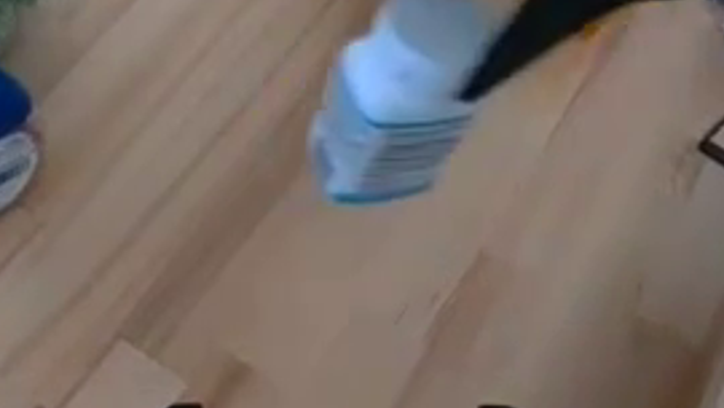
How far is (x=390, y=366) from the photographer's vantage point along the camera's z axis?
1.513ft

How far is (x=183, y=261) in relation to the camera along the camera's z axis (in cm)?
46.0

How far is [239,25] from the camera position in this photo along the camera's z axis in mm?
546

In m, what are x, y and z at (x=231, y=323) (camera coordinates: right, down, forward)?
(-0.069, 0.063, 0.450)

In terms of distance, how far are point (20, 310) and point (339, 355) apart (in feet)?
0.55

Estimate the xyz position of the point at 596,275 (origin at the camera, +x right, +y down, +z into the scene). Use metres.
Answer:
(0.135, 0.043, 0.522)

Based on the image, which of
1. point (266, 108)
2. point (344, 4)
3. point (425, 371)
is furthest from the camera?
point (344, 4)

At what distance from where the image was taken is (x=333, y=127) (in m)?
0.34

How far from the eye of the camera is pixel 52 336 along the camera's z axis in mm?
421

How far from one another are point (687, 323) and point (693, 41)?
8.43 inches

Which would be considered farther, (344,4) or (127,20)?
(344,4)

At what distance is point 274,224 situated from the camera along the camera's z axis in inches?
19.08

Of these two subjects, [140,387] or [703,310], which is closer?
[140,387]

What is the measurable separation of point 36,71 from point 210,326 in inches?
7.24

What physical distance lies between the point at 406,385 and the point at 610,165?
8.04 inches

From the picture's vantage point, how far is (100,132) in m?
0.48

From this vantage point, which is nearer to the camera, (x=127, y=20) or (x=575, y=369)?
(x=575, y=369)

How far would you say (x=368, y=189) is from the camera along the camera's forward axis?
13.87 inches

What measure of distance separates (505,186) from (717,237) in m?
0.14

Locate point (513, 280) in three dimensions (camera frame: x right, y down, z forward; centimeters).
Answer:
(8.5, 4.5, 50.6)

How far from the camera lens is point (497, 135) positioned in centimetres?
55.3

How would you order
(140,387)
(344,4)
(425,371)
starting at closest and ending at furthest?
(140,387)
(425,371)
(344,4)

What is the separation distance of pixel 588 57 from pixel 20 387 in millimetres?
414
